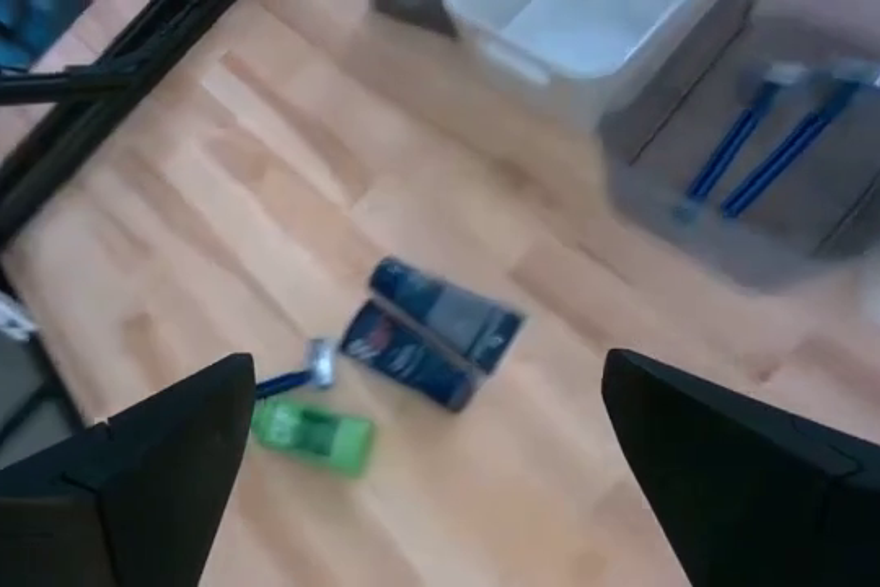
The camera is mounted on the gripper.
(1) How far ahead along the tool axis is the white plastic bin seen at (574, 51) from the TCP?
(A) 13.3 cm
(B) 8.3 cm
(C) 21.1 cm
(D) 33.7 cm
Solution: (D)
(2) Should you shift left or right to be lined up with the green bottle?
(A) right
(B) left
Solution: (B)
(3) In the gripper's frame, what is the left/right and up/down move toward the white plastic bin seen at (574, 51)?
(A) 12.4 cm left, 8.5 cm down
(B) 12.4 cm right, 8.5 cm up
(C) 12.4 cm left, 8.5 cm up
(D) 12.4 cm right, 8.5 cm down
Solution: (B)
(4) In the wrist camera, up or down from the end effector centerline, how far is the green bottle?
(A) 15.3 cm up
(B) 15.3 cm down
Solution: (B)
(5) fingertips to the green bottle, forward component along the gripper's axis only?
(A) 10.8 cm
(B) 20.1 cm
(C) 5.8 cm
(D) 37.4 cm
Solution: (B)
